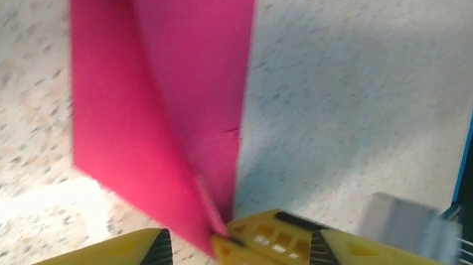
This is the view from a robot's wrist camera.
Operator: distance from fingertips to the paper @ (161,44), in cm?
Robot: 10.4 centimetres.
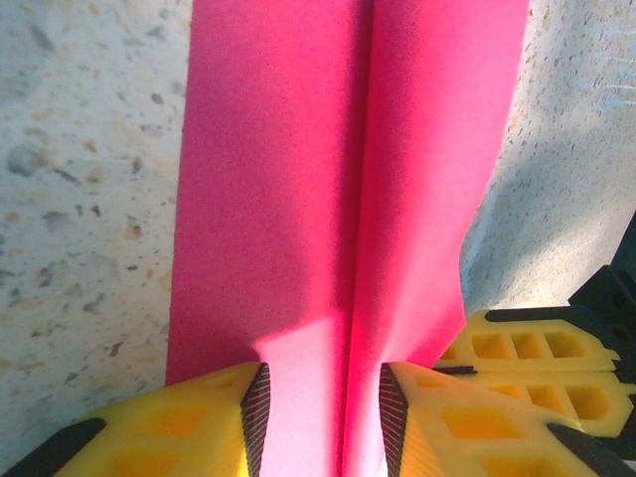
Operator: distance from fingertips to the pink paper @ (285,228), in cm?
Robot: 3.9 centimetres.
